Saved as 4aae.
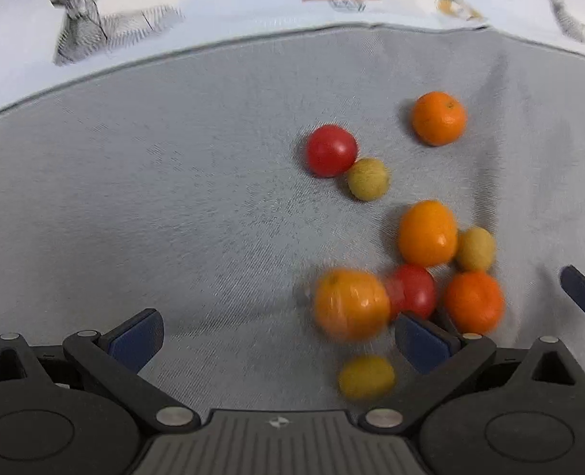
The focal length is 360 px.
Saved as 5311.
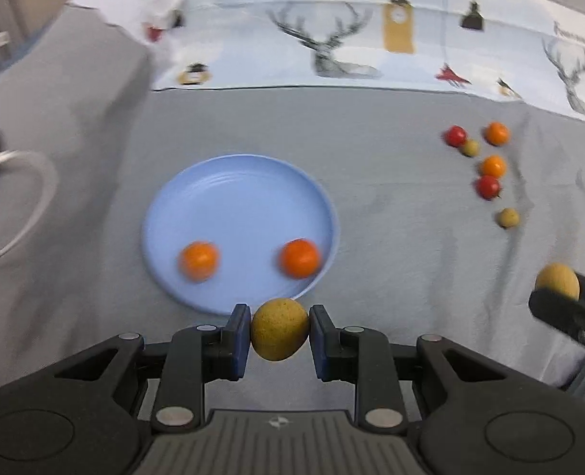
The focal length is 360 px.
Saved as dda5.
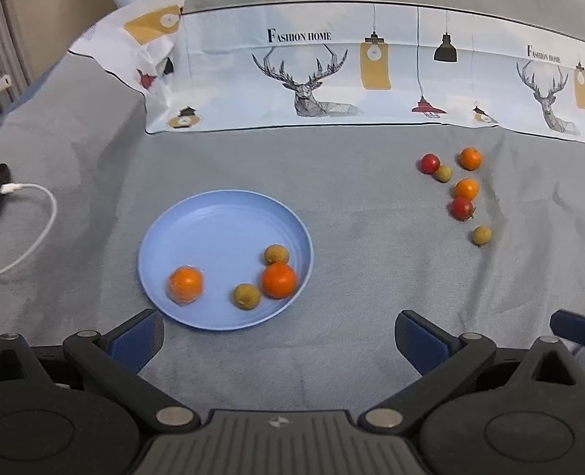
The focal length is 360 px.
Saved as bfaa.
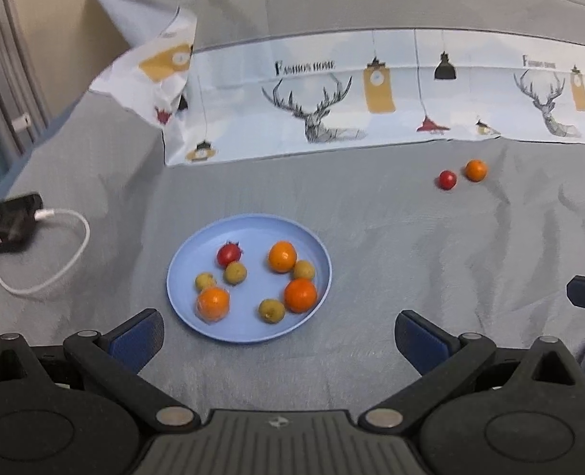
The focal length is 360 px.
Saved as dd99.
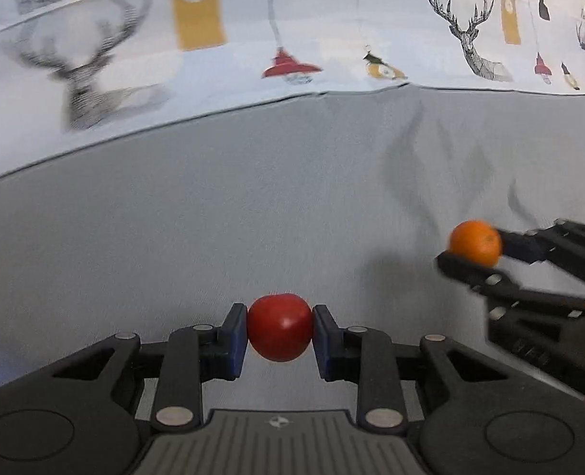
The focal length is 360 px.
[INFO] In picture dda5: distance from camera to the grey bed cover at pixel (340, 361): 339 mm
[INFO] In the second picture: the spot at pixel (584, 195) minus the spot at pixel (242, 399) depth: 150 mm
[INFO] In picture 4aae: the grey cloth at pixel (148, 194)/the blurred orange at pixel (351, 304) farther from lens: the grey cloth
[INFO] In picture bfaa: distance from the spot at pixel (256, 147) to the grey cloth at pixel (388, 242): 332 mm
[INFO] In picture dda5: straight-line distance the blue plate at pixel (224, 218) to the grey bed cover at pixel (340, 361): 223 mm
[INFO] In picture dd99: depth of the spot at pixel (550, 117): 488 mm
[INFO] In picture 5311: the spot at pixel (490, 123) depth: 515 mm
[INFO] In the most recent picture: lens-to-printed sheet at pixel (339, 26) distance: 441 mm
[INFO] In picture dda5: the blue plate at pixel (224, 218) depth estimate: 441 mm
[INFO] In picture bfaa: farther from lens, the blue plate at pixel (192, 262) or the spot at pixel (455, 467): the blue plate at pixel (192, 262)
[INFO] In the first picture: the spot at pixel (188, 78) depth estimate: 231 mm
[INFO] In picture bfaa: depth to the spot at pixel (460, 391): 70 mm
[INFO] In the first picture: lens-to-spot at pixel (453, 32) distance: 268 mm
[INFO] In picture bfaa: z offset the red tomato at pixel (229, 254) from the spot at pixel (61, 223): 120 mm
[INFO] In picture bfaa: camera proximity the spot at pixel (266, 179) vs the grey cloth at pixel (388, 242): the grey cloth at pixel (388, 242)
